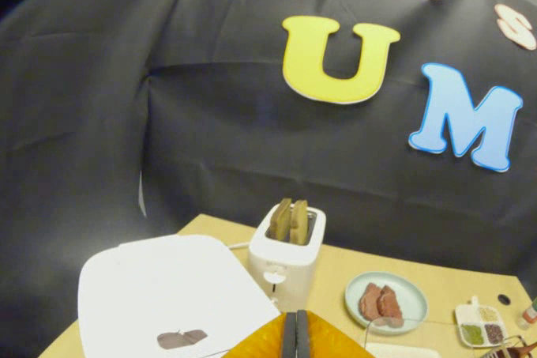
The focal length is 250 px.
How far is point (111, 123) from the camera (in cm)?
67.7
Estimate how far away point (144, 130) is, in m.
0.82
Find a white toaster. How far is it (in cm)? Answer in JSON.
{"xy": [281, 261], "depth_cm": 49.1}
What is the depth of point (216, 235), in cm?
81.1
